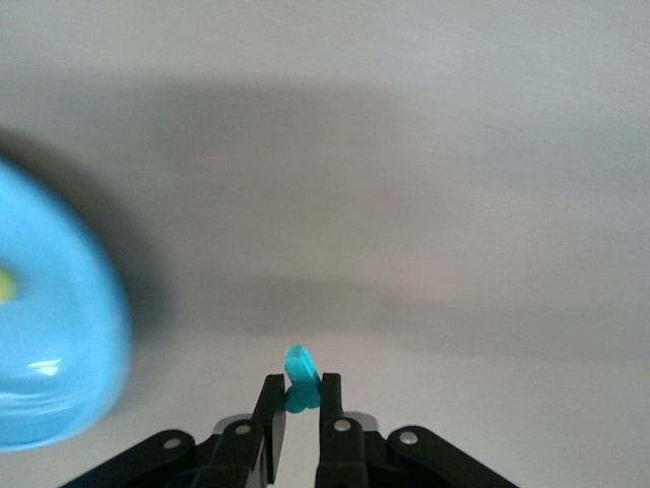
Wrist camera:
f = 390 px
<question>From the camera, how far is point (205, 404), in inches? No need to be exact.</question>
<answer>Point (205, 404) is at a depth of 10 inches.</answer>
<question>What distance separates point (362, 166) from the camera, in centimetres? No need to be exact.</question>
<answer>The camera sees point (362, 166) at a depth of 19 centimetres.</answer>
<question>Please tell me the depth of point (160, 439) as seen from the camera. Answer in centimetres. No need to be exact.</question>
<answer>The distance between the lens and point (160, 439) is 11 centimetres.</answer>
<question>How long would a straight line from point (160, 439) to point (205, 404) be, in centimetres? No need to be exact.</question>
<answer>Point (205, 404) lies at a distance from point (160, 439) of about 16 centimetres.</answer>
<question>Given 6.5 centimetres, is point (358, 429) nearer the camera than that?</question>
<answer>No.</answer>
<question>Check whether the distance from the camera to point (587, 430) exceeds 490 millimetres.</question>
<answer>No.</answer>
